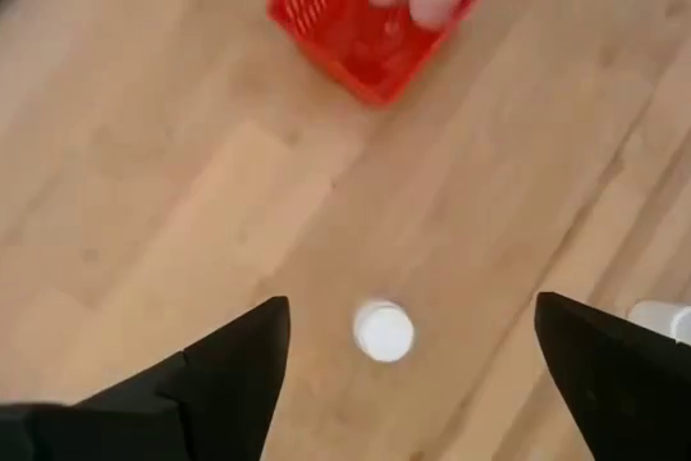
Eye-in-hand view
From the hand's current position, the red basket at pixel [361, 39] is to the left.
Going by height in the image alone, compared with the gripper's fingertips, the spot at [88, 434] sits lower.
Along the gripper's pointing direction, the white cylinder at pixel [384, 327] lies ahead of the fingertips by 0.140 m.
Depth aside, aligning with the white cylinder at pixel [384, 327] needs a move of 0.002 m to the left and 0.095 m down.
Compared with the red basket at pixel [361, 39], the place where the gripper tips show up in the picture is lower.
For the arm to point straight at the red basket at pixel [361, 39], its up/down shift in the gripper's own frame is 0.092 m up.
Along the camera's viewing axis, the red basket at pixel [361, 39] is 0.355 m out.
